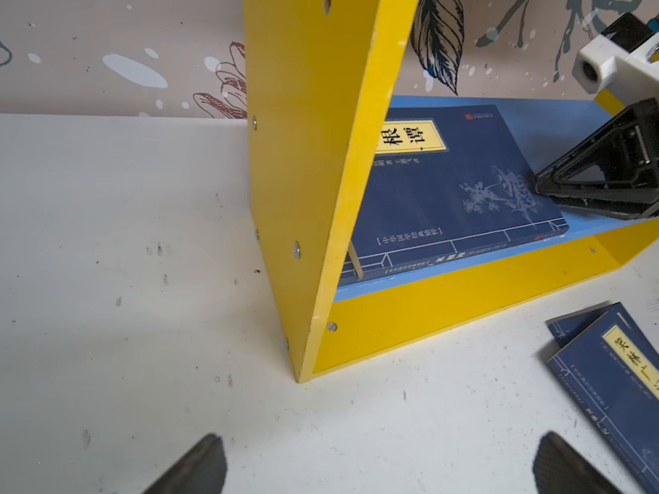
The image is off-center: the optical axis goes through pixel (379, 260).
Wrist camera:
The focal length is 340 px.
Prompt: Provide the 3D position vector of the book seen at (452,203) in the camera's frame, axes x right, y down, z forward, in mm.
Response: [55, -38, 255]

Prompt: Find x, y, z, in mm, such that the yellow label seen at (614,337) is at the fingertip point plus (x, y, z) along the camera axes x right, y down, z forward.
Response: [287, 41, 312]

